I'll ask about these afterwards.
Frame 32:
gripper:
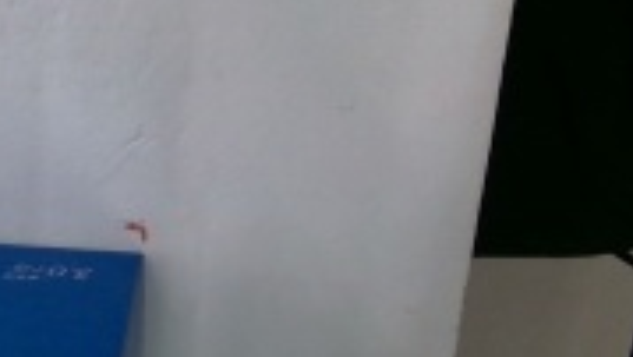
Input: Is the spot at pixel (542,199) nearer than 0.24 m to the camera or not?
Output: No.
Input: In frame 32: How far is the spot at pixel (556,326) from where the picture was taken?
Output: Depth: 1.08 m.
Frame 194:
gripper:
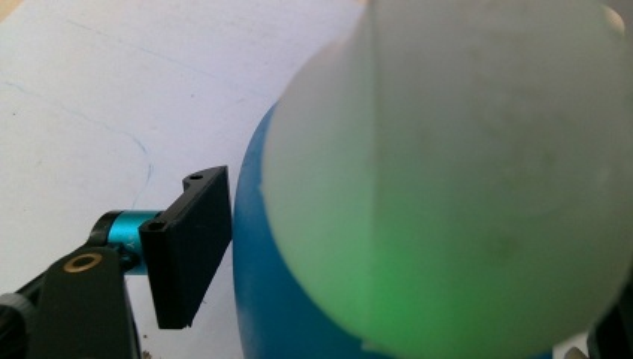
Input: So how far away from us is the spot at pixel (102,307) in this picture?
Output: The camera is 0.06 m from the spot at pixel (102,307).
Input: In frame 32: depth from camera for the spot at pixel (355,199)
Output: The spot at pixel (355,199) sits about 0.34 m away.
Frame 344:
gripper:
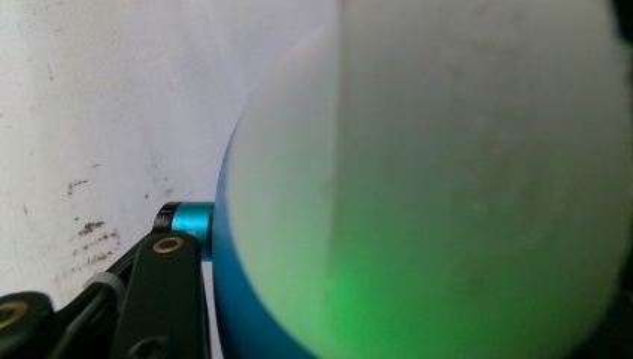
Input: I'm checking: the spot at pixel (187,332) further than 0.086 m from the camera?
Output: No.
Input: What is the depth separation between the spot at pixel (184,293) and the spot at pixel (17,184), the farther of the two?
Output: 0.16 m.
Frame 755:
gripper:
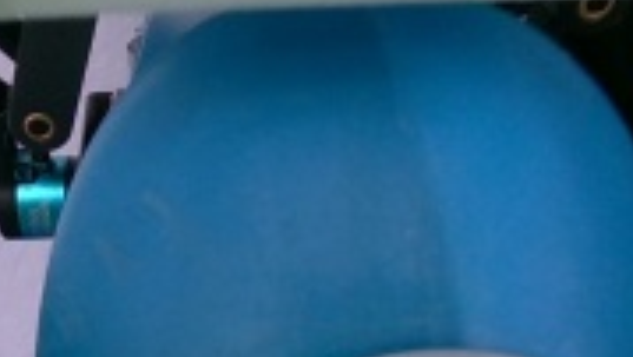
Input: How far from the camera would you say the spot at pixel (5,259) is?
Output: Depth: 0.27 m.
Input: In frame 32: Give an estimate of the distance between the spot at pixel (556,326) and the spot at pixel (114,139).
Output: About 0.90 m.
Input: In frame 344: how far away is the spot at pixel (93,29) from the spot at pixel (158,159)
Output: approx 0.13 m
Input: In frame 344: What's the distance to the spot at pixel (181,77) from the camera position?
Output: Roughly 0.25 m.
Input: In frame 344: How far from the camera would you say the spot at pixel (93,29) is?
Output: Its depth is about 0.26 m.
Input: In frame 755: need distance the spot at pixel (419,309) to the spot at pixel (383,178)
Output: Estimated: 0.01 m.
